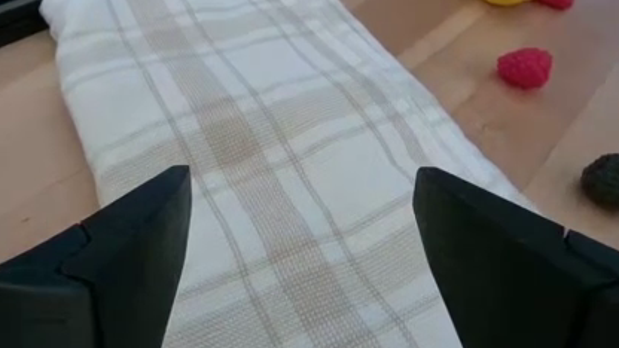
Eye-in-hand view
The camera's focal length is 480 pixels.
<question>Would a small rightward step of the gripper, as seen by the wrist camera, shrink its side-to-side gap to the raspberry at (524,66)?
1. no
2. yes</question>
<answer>2. yes</answer>
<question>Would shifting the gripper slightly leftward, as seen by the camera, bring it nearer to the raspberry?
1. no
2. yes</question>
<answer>1. no</answer>
